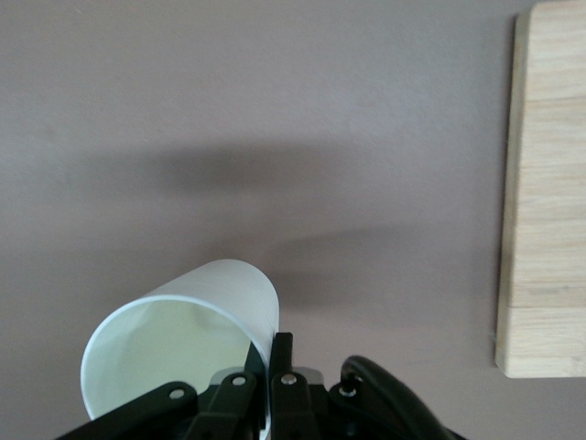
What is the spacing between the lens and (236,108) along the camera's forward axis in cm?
22.9

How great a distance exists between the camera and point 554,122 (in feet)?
0.684

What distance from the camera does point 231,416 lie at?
9.2 centimetres

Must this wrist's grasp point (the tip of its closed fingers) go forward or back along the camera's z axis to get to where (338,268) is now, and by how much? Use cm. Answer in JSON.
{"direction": "forward", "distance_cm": 8.5}

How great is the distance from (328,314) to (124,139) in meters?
0.186

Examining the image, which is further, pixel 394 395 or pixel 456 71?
pixel 456 71

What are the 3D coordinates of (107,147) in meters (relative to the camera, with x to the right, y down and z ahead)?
(-0.127, -0.050, 0.238)

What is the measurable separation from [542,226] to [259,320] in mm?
190

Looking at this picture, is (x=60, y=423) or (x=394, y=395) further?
(x=60, y=423)

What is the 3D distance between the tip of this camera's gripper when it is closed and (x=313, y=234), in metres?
0.098

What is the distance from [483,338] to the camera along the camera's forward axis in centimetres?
25.6

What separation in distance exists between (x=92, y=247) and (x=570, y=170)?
1.052 feet

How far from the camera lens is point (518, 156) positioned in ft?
0.706

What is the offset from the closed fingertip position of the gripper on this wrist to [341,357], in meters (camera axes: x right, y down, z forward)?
(0.046, 0.041, 0.100)

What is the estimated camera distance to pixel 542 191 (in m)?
0.218

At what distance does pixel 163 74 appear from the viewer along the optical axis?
0.741 feet

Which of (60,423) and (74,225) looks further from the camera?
(60,423)

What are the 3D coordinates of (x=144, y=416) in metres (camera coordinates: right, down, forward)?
(-0.042, 0.054, 0.098)

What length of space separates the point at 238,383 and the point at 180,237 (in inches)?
6.03

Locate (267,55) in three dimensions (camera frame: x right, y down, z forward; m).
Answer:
(-0.017, -0.104, 0.221)

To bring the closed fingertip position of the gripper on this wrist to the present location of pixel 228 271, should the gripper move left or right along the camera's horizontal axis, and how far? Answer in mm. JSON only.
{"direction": "left", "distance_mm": 26}

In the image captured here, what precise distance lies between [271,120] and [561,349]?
24.9 cm

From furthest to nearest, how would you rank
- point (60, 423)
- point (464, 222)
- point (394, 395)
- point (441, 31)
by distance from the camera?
point (60, 423) > point (464, 222) > point (441, 31) > point (394, 395)

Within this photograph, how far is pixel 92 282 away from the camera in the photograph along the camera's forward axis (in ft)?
0.853

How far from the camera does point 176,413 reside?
103mm

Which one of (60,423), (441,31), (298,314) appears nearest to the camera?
(441,31)

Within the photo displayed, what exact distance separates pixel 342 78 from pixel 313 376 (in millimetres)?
180
